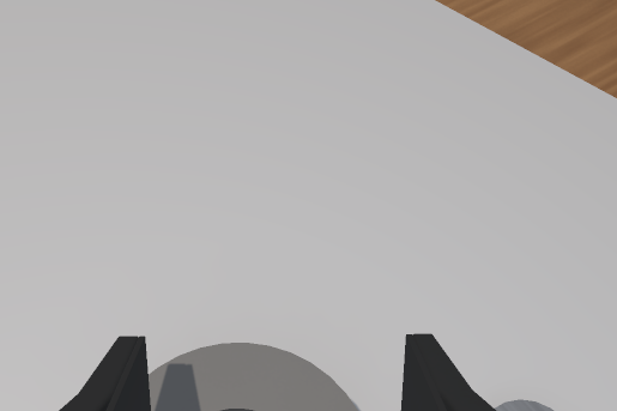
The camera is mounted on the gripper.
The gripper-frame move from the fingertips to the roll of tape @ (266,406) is 0.002 meters to the left, 0.016 meters down and 0.014 meters forward.
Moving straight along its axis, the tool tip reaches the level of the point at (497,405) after 0.031 meters.
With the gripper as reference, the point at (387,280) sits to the right.
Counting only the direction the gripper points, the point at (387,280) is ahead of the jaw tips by 0.059 meters.
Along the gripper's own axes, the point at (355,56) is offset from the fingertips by 0.029 meters to the right, 0.060 meters up and 0.124 meters forward.
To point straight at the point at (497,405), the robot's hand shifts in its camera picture down.
